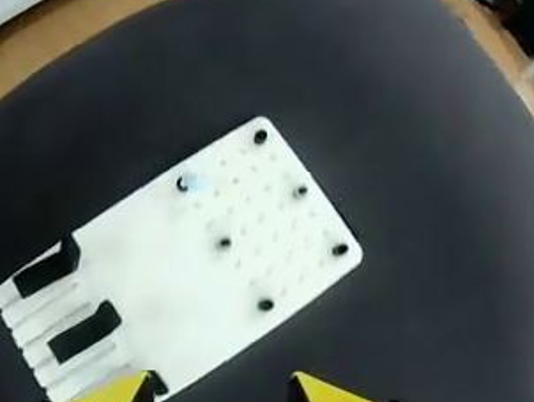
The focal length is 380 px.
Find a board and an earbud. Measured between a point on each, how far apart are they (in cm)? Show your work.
Board: at (221, 291), depth ~ 30.4 cm
Earbud: at (183, 183), depth ~ 30.3 cm
Difference across the image ~ 9.4 cm
Depth difference = 30.4 - 30.3 = 0.1 cm
Straight-line distance = sqrt(difference across the image**2 + depth difference**2) = sqrt(9.4**2 + 0.1**2) = 9.4 cm
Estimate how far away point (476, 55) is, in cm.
39.4
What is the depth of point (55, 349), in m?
0.259
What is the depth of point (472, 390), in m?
0.315
